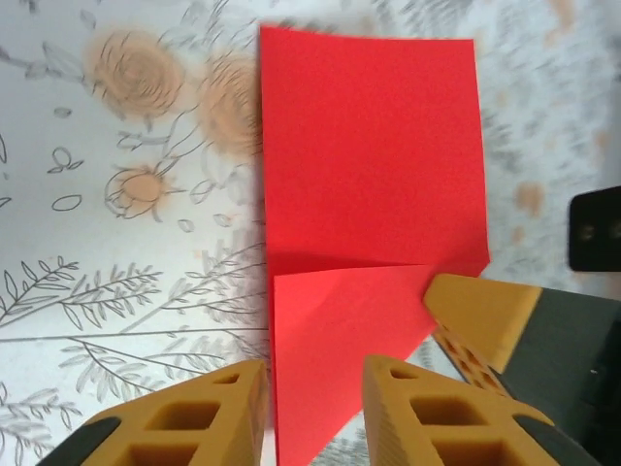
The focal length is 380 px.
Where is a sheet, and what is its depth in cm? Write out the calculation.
Location: (369, 146)
Endpoints: (266, 246), (487, 236)
Apparent size = √((487 - 266)² + (246 - 236)²) = 221 px
True size ≈ 9.8 cm
Distance = focal length · true size / apparent size = 380 · 9.8 / 221 = 16.9 cm
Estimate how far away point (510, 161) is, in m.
0.347
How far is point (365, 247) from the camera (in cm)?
16.5
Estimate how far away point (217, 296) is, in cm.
15.8
